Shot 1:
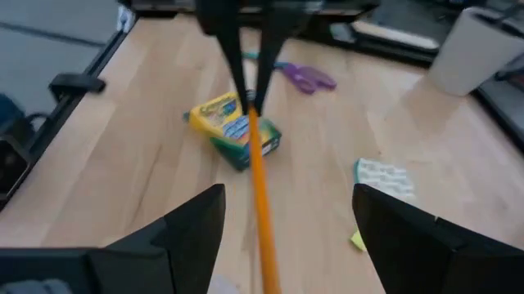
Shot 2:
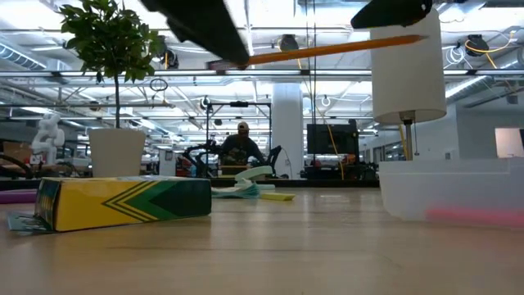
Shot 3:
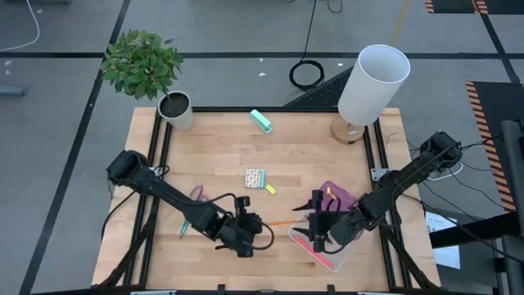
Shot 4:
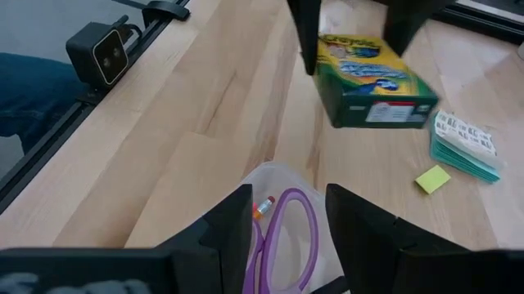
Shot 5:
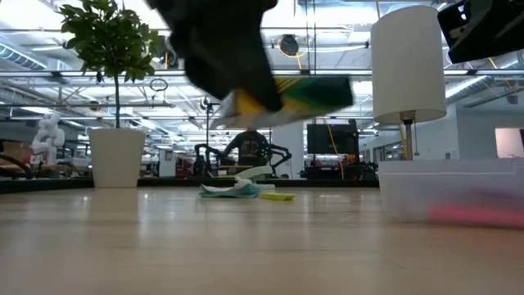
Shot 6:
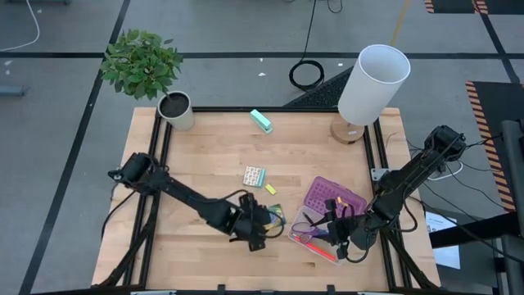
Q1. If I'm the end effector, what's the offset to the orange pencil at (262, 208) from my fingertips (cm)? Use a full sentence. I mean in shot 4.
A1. In the end effector's own frame, reaching the orange pencil at (262, 208) takes a move of 1.1 cm to the left, 7.3 cm down and 9.9 cm forward.

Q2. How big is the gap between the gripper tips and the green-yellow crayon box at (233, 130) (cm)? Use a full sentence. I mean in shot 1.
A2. The gap between the jaw tips and the green-yellow crayon box at (233, 130) is about 22.2 cm.

